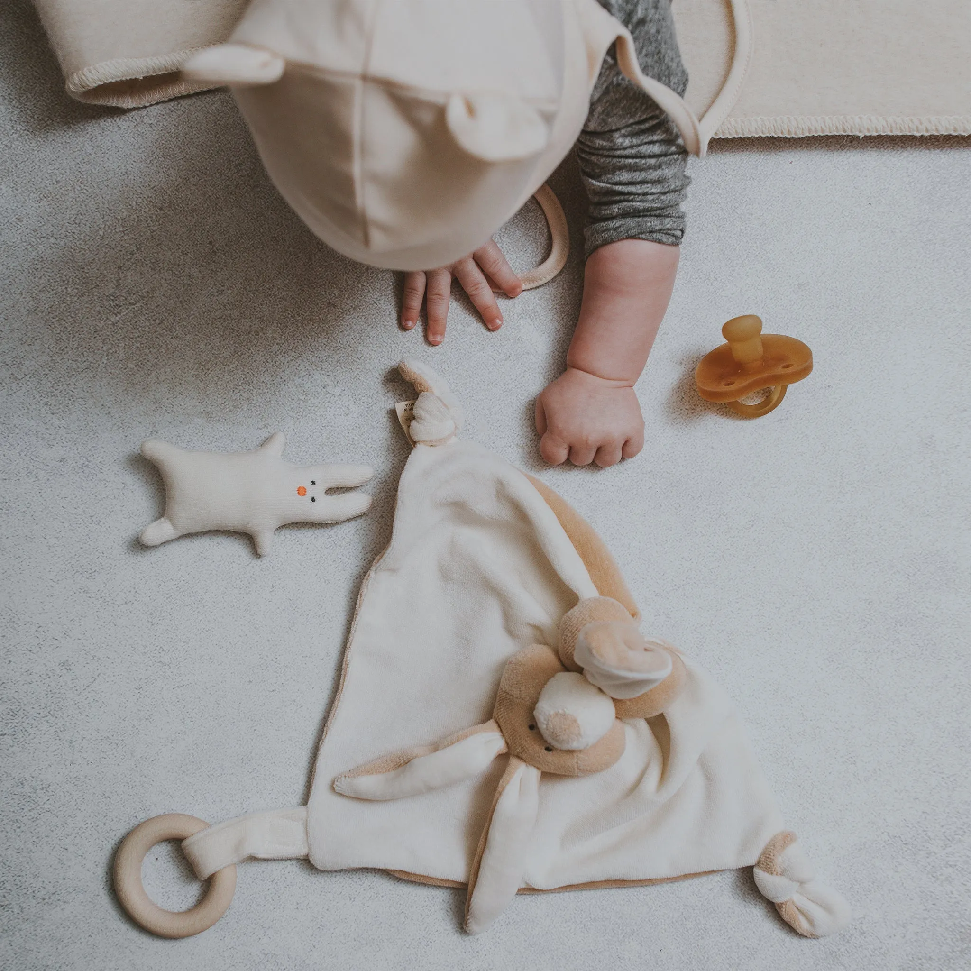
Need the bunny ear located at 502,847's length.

7.7cm

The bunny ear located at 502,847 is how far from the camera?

57.0cm

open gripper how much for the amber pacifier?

5.6cm

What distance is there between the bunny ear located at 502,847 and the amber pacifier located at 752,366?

24.7cm

